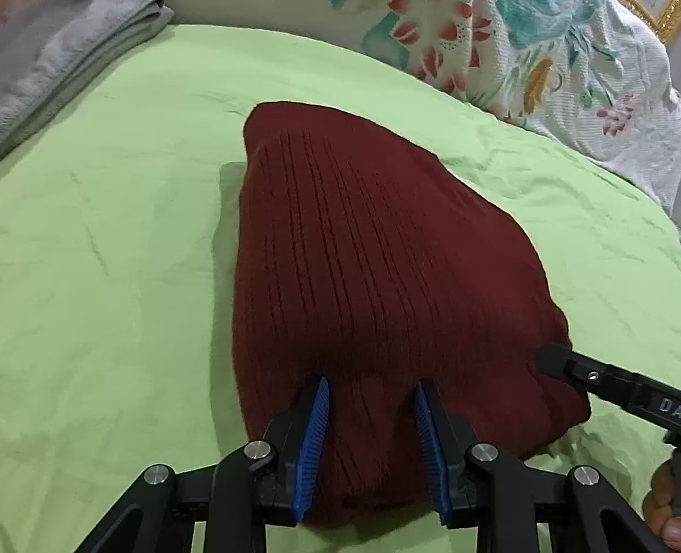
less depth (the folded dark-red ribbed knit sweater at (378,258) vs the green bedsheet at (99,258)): folded dark-red ribbed knit sweater
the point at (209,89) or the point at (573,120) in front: point at (209,89)
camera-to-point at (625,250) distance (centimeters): 41.5
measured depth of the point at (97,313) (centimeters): 15.7
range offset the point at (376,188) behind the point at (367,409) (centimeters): 7.0
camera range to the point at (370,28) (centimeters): 42.4
